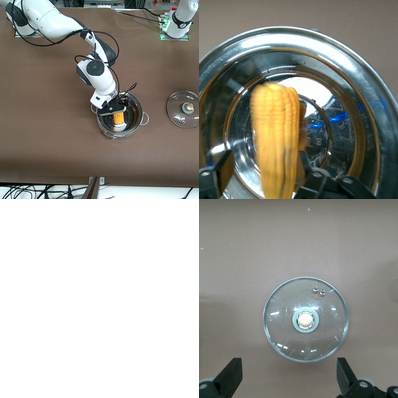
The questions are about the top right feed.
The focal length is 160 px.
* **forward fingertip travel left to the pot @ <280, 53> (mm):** 29
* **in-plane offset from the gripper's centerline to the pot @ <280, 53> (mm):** right: 15, up: 109
